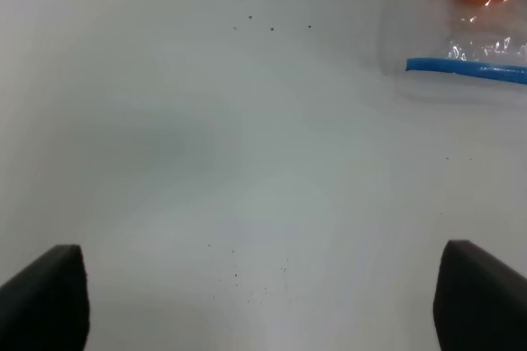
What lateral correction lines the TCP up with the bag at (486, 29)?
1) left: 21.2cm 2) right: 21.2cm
2
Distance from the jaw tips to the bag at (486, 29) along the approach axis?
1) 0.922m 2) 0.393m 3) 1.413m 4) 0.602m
2
